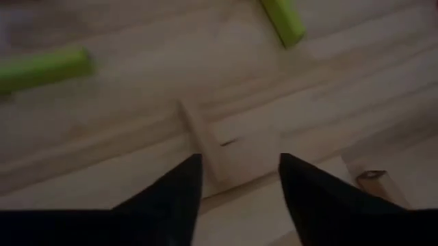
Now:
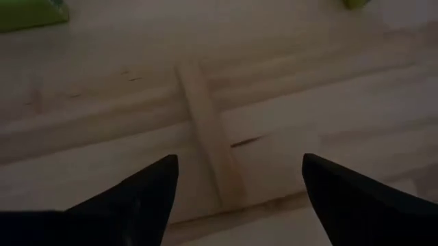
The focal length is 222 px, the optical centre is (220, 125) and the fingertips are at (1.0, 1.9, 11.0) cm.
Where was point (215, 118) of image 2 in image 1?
[207, 129]
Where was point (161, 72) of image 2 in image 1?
[164, 102]
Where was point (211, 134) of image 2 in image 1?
[206, 139]
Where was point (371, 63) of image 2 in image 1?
[305, 83]
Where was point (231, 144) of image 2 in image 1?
[220, 144]
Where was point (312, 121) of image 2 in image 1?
[273, 124]
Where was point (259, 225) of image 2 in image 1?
[242, 200]
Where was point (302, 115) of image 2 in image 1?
[266, 120]
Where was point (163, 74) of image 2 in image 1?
[166, 103]
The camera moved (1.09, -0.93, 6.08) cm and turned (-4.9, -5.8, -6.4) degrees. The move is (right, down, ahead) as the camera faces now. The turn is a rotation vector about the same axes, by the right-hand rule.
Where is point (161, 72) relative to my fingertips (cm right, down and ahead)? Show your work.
Same point in image 1: (164, 102)
Lens distortion: small
Without the rotation = (164, 102) rotated by (4.9, 5.8, 6.4) degrees = (191, 78)
Parallax in x = 191 − 161 = 30 px
Pixels from centre = 191 − 220 = -29 px
Depth = (focal length × move right − pixels from centre × move ahead) / parallax = (222 × 1.09 − (-29) × 6.08) / 30 = (241.98 − (-176.32)) / 30 = 418.3 / 30 = 13.9 cm
Right of the camera = (x − centre x) × depth / focal length = (161 − 220) × 13.9 / 222 = -3.7 cm
Down from the camera = (y − centre y) × depth / focal length = (72 − 125) × 13.9 / 222 = -3.3 cm
Offset = (right, down, depth) − fingertips = (-3.7, -3.3, 13.9) − (1.0, 1.9, 11.0) = (-4.7, -5.2, 2.9) cm
Between the fingers? no
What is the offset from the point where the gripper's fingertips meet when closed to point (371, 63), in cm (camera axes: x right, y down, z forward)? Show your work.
Same point in image 1: (305, 83)
Lens distortion: small
Without the rotation = (305, 83) rotated by (4.9, 5.8, 6.4) degrees = (339, 72)
Parallax in x = 339 − 371 = -32 px
Pixels from centre = 339 − 220 = 119 px
Depth = (focal length × move right − pixels from centre × move ahead) / parallax = (222 × 1.09 − 119 × 6.08) / (-32) = (241.98 − 723.52) / (-32) = -481.54 / (-32) = 15.0 cm
Right of the camera = (x − centre x) × depth / focal length = (371 − 220) × 15.0 / 222 = 10.2 cm
Down from the camera = (y − centre y) × depth / focal length = (63 − 125) × 15.0 / 222 = -4.2 cm
Offset = (right, down, depth) − fingertips = (10.2, -4.2, 15.0) − (1.0, 1.9, 11.0) = (9.2, -6.1, 4.0) cm
Between the fingers? no
